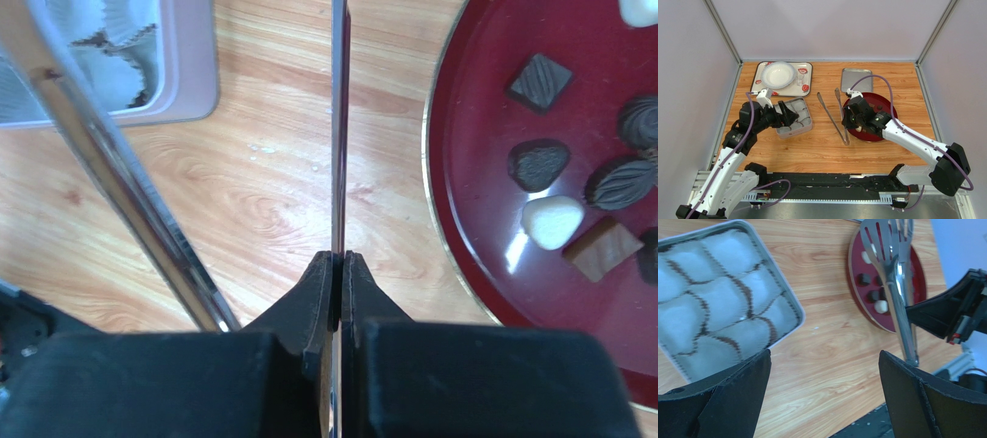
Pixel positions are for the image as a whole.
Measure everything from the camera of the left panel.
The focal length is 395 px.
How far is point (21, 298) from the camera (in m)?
0.389
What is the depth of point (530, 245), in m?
0.243
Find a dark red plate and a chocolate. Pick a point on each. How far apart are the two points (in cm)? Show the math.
Dark red plate: pixel (501, 110), depth ≈ 23.5 cm
Chocolate: pixel (536, 165), depth ≈ 21.9 cm
Gap in the image plane ≈ 3.8 cm
Depth gap = 23.5 − 21.9 = 1.6 cm
Straight-line distance = √(gap in the image plane² + depth gap²) = √(3.8² + 1.6²) = 4.1 cm
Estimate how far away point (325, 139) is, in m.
0.274
